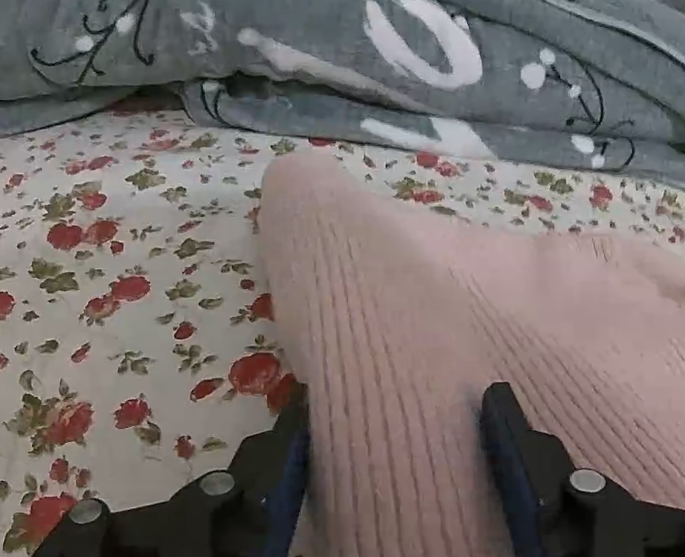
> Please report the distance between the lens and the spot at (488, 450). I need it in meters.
~0.101 m
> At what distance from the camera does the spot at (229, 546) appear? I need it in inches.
~2.6 in
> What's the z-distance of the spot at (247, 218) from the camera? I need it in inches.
~9.7 in
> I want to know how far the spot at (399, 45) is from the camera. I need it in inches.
~11.1 in
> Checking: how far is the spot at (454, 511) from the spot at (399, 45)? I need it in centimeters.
~28.5 cm
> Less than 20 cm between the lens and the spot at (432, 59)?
nope
